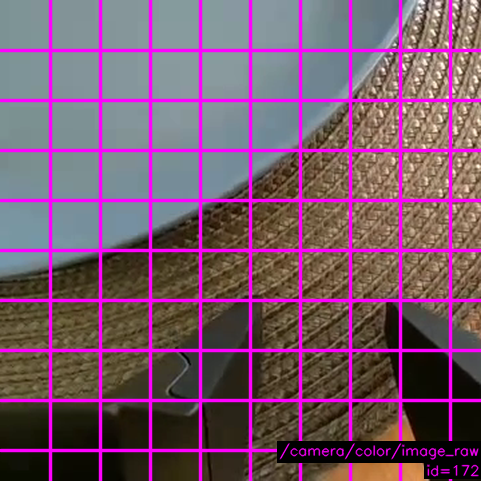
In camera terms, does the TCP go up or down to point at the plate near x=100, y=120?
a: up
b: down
a
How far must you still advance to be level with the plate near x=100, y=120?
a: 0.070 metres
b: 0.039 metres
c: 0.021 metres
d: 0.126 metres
b
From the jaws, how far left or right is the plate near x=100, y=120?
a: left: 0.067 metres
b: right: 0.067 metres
a
